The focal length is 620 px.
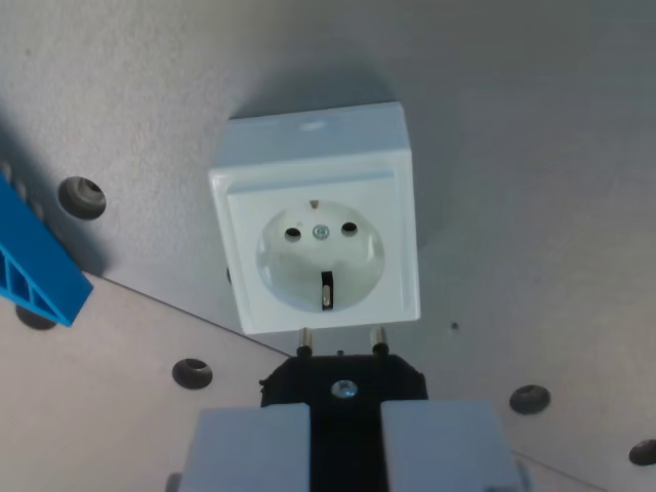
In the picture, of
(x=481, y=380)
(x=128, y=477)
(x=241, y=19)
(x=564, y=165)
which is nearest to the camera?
(x=241, y=19)

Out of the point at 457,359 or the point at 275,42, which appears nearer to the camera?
the point at 275,42

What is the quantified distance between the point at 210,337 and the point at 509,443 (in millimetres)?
144

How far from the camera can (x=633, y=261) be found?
0.252 meters

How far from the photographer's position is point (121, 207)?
0.790 ft

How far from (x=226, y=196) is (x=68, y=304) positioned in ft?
0.275

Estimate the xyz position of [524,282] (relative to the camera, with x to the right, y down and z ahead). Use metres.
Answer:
(0.076, 0.010, 0.256)

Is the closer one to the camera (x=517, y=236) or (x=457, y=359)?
(x=517, y=236)

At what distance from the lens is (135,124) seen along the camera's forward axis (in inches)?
8.86

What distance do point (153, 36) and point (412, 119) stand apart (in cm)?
8.8

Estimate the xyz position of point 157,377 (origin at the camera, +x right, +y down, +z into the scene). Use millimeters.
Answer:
(-72, 52, 281)

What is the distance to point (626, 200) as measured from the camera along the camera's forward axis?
0.238m

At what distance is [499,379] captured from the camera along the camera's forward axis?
281 millimetres

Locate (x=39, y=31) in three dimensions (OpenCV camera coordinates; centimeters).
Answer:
(-9.1, -7.1, 21.0)

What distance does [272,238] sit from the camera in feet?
0.655

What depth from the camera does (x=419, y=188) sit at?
0.236m

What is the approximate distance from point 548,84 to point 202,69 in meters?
0.113

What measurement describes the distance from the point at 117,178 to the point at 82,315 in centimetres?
6.4

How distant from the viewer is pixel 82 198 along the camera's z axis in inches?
9.48

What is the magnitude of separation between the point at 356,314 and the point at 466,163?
0.070m

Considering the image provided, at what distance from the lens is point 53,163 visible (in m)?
0.233

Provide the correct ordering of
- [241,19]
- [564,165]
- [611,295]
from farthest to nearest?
[611,295] > [564,165] > [241,19]
